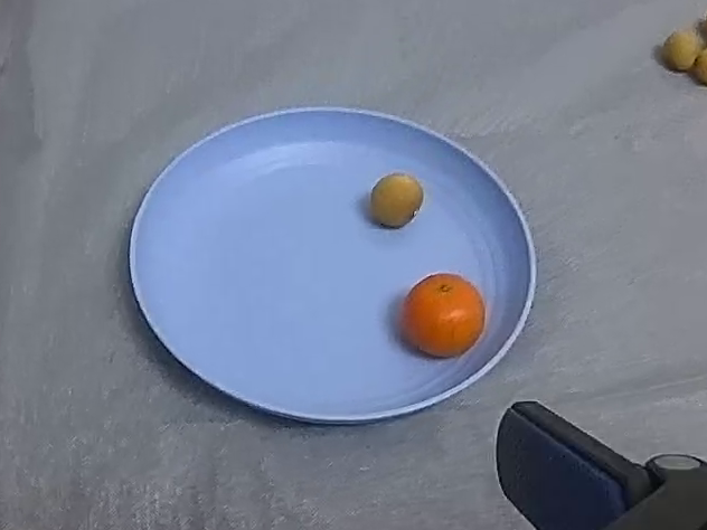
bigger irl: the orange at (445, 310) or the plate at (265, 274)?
plate

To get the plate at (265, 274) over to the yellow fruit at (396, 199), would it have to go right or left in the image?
right

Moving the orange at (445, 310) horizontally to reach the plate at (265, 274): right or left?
left

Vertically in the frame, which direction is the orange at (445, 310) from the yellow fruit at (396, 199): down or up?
down

